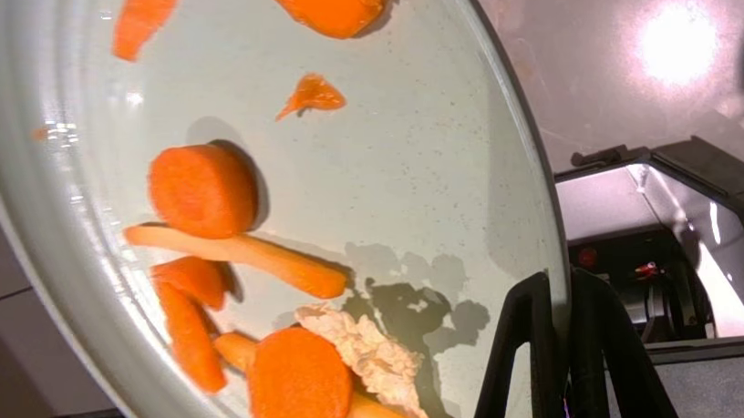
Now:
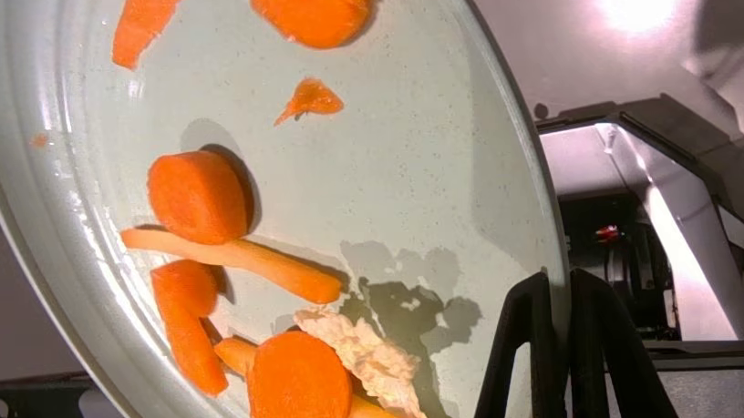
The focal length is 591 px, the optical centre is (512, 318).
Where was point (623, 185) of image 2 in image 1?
[657, 222]
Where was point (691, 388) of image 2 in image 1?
[701, 378]
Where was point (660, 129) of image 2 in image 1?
[694, 169]
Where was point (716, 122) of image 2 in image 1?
out of view
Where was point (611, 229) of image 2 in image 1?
[650, 266]
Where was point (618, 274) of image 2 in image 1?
[659, 309]
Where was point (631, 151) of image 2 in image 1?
[663, 189]
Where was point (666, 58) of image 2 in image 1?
[704, 103]
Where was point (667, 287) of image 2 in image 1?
[708, 321]
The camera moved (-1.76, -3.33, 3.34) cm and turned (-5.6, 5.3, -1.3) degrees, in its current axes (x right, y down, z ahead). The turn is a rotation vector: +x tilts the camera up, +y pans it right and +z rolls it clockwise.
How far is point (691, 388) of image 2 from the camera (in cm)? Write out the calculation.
In image 1: (701, 378)
Lens distortion: small
Corrected for the turn = (701, 378) rotated by (5.6, -5.3, 1.3) degrees = (641, 323)
Shift in y = 323 - 388 = -65 px
Pixels from centre = 323 - 318 = 5 px
Depth = (focal length * move down - pixels from centre * move ahead) / shift = (591 * (-3.33) - 5 * 3.34) / (-65) = (-1968.03 - 16.7) / (-65) = -1984.73 / (-65) = 30.5 cm
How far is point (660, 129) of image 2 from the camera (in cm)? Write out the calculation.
In image 1: (694, 169)
Lens distortion: small
Corrected for the turn = (694, 169) rotated by (5.6, -5.3, 1.3) degrees = (644, 114)
Shift in x = 644 - 660 = -16 px
Pixels from centre = 644 - 512 = 132 px
Depth = (focal length * move right - pixels from centre * move ahead) / shift = (591 * (-1.76) - 132 * 3.34) / (-16) = (-1040.16 - 440.88) / (-16) = -1481.04 / (-16) = 92.6 cm
